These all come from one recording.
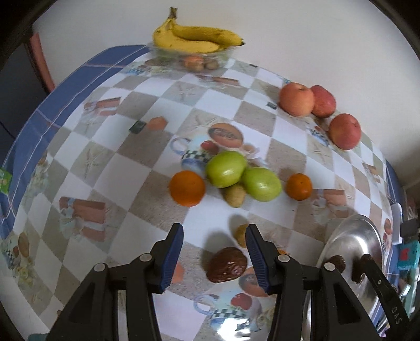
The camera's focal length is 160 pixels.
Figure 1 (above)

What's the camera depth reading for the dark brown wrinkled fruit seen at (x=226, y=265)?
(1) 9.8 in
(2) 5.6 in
(2) 5.6 in
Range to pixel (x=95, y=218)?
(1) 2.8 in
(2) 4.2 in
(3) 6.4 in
(3) 6.4 in
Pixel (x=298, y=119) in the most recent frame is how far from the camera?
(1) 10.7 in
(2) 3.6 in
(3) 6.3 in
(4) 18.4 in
(1) 10.7 in
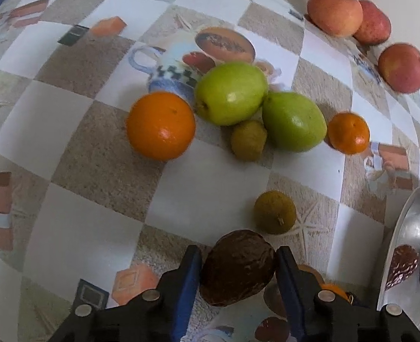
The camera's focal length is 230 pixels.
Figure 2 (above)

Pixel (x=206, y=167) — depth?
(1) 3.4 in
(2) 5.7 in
(2) 5.7 in
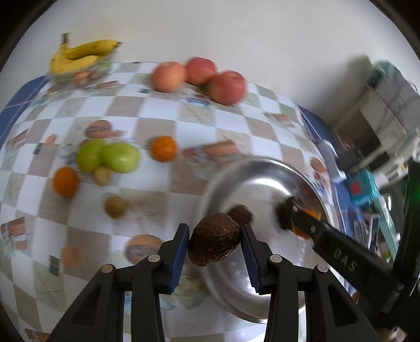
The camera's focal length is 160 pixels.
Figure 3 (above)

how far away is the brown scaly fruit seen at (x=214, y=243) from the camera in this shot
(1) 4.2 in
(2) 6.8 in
(1) 4.2 in
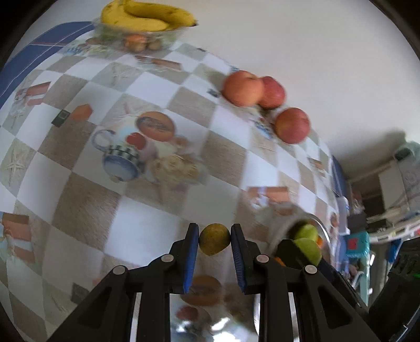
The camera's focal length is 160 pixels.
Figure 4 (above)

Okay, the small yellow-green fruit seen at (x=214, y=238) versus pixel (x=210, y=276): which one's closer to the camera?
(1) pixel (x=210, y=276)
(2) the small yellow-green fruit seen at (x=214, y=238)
(2) the small yellow-green fruit seen at (x=214, y=238)
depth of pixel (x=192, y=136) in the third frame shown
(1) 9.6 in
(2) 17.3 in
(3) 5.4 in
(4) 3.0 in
(1) 9.6 in
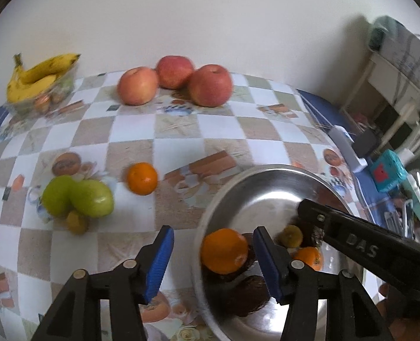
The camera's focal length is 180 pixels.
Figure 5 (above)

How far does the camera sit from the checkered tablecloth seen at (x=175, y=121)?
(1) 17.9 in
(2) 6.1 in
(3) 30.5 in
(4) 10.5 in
(4) 10.5 in
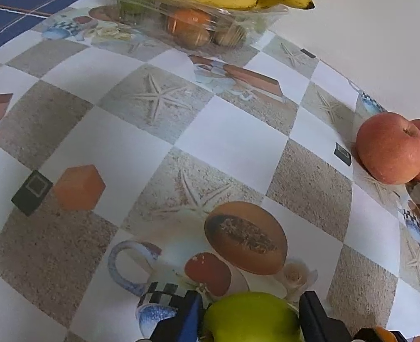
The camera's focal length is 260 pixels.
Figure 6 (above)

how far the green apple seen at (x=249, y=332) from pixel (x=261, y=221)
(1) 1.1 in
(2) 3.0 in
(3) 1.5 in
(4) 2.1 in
(2) 3.0 in
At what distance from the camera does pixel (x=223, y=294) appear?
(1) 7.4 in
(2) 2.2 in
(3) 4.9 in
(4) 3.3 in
(3) 4.9 in
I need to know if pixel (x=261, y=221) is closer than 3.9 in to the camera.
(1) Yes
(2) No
(2) No
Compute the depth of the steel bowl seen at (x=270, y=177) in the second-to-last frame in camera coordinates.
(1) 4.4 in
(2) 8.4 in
(2) 8.4 in
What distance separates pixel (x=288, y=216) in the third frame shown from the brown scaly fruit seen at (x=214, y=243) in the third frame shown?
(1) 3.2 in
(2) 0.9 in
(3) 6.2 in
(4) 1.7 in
(3) 6.2 in
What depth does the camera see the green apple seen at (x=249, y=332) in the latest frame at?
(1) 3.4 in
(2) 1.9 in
(1) 3.4 in
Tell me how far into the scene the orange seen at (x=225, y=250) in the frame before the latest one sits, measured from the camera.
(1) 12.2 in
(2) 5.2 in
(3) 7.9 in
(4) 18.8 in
(2) 5.2 in
